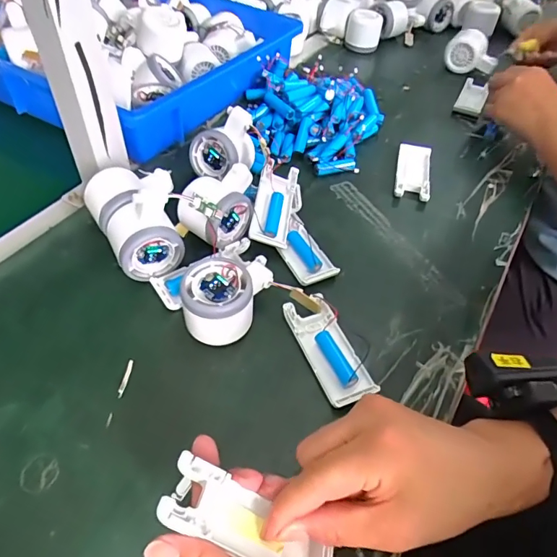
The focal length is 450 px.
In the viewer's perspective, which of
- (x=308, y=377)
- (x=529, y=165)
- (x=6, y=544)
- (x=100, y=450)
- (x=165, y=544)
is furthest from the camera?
(x=529, y=165)

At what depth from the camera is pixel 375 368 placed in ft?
1.22

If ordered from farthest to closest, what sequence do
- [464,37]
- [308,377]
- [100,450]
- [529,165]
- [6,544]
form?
[464,37] > [529,165] > [308,377] > [100,450] > [6,544]

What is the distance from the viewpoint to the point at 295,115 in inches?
22.84

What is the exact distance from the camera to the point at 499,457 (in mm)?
270

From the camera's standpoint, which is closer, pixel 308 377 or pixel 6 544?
pixel 6 544

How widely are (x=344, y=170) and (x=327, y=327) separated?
0.766ft

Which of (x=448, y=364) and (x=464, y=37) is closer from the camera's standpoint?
(x=448, y=364)

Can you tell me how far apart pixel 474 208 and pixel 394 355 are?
0.793 feet

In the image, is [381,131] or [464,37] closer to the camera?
[381,131]

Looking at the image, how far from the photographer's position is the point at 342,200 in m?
0.53

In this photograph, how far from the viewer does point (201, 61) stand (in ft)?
2.11

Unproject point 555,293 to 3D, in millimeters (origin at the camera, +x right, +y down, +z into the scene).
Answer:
(415, 23, 673)

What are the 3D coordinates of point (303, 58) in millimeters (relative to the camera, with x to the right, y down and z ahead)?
(43, -378, 772)

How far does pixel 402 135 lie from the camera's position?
62.8 cm

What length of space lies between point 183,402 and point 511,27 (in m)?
0.95

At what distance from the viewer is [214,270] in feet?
1.23

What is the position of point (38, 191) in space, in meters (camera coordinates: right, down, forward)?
(-0.357, -0.129, 0.669)

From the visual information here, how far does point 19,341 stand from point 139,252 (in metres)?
0.12

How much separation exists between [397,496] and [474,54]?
0.75 metres

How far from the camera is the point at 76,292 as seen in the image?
0.40 meters

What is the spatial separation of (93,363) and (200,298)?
10.4cm

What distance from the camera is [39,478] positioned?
1.001 ft
